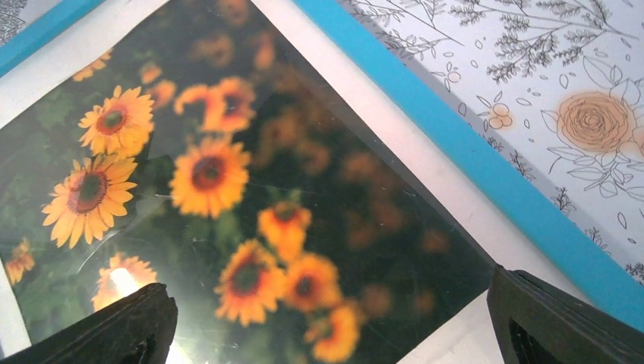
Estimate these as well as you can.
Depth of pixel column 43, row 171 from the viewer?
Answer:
243 mm
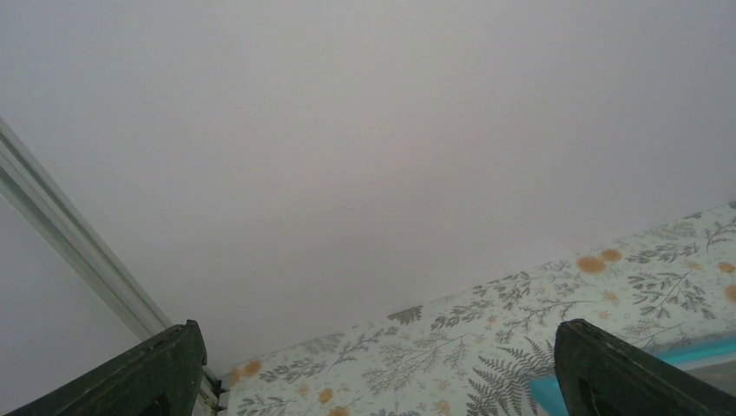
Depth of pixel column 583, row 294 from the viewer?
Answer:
562 mm
